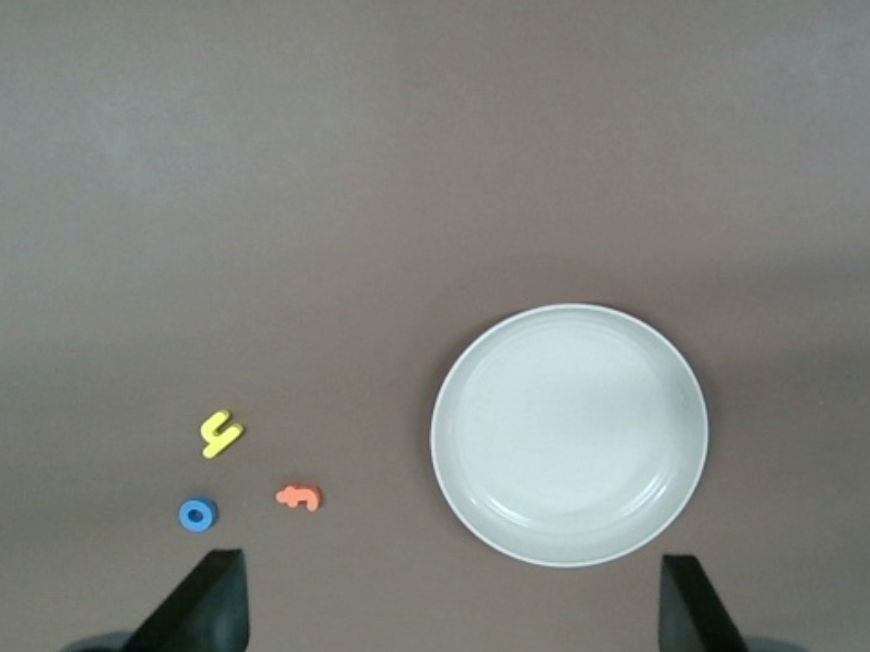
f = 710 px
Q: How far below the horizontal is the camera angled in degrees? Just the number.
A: 77
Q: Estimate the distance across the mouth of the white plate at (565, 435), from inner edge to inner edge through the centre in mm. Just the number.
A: 188
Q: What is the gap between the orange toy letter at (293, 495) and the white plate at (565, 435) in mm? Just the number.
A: 92
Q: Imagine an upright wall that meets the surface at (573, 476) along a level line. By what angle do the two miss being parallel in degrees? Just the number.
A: 89
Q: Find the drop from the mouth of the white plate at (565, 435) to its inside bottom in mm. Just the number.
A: 17
